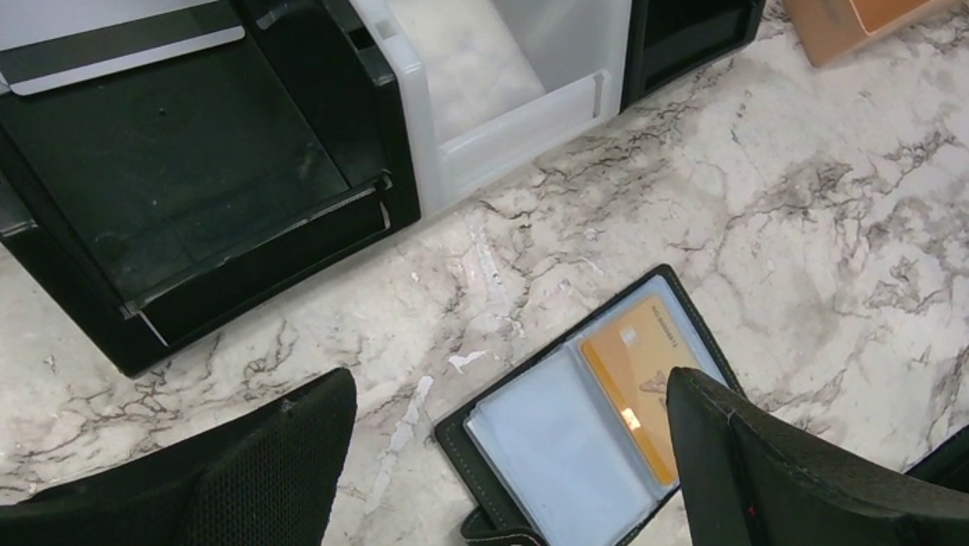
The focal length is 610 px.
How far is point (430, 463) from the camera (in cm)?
26.7
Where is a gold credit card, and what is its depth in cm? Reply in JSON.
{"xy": [635, 350], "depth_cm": 31.1}
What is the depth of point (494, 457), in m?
0.269
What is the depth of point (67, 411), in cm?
21.4
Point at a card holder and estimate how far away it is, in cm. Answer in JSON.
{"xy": [536, 433], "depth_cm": 27.7}
